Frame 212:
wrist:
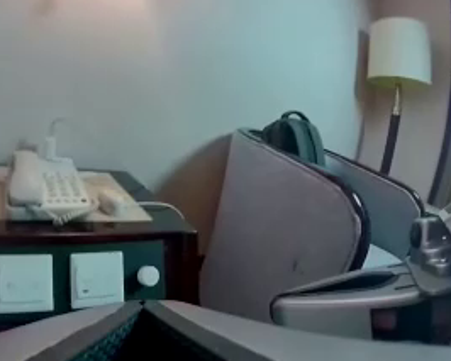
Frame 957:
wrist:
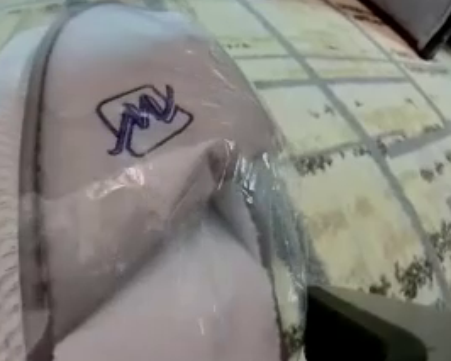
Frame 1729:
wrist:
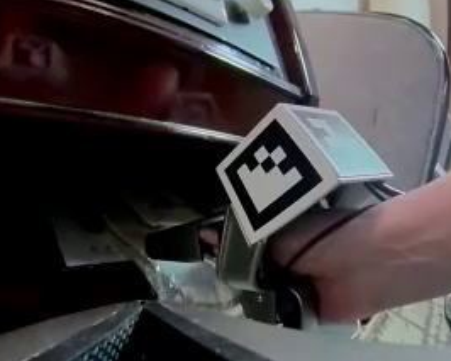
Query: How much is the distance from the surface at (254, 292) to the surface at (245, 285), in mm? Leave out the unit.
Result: 15
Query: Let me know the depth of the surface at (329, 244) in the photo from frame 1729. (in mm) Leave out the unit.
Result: 156
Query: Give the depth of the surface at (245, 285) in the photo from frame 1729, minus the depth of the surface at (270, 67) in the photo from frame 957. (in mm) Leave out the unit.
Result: -70
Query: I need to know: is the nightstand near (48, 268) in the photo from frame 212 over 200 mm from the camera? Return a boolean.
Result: true
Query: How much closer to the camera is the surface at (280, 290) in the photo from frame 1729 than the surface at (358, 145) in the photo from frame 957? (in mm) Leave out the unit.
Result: 54
